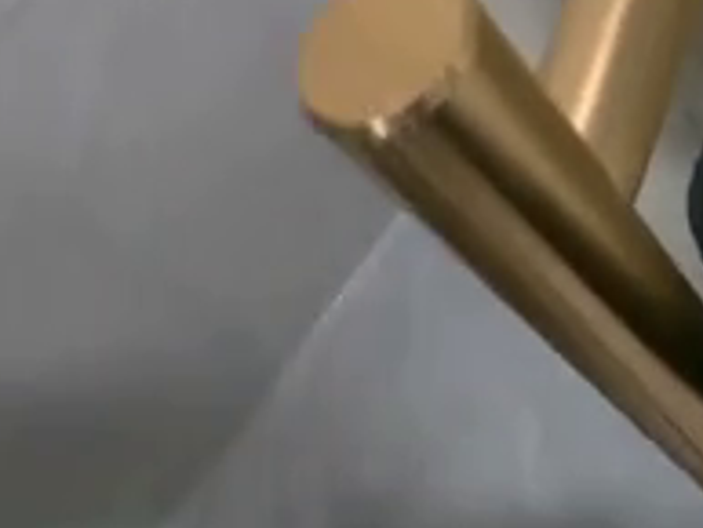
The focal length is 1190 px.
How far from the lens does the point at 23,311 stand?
2.295 ft

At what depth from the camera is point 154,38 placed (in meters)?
0.645

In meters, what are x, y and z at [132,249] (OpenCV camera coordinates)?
(-0.133, -0.009, 0.722)

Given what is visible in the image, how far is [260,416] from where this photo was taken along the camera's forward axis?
88.6cm

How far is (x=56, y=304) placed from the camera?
0.712 m

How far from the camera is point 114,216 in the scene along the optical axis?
698 mm

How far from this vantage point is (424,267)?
884 millimetres

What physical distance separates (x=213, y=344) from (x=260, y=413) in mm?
100

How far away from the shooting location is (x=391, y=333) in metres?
0.874

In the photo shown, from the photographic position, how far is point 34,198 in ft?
2.159

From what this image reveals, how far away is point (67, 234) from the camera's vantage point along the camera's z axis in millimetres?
685

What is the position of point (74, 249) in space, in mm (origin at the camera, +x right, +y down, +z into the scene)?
(-163, -9, 696)

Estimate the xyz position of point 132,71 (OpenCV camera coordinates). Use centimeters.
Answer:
(-12.0, -10.7, 65.0)
